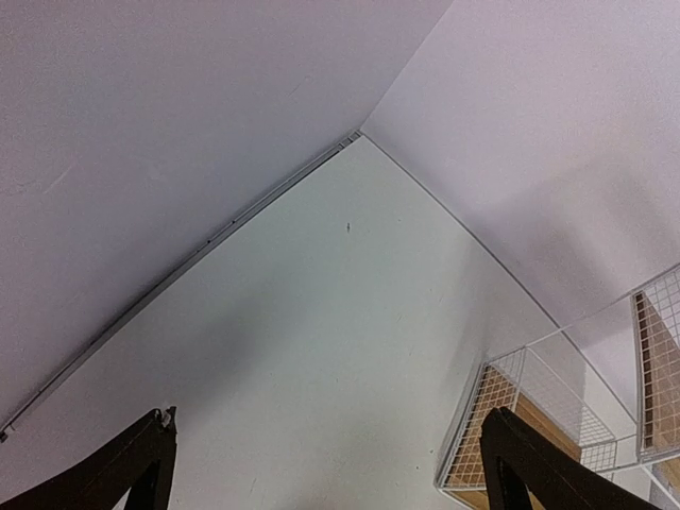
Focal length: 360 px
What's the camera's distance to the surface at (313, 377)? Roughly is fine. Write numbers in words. Thirty-six centimetres.
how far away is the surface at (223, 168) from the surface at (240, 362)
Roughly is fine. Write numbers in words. Eighteen centimetres.
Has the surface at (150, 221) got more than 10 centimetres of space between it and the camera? Yes.
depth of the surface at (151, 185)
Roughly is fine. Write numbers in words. Twenty-two centimetres.
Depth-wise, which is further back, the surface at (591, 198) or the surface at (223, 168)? The surface at (591, 198).
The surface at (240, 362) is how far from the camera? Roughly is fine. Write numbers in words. Thirty-three centimetres.
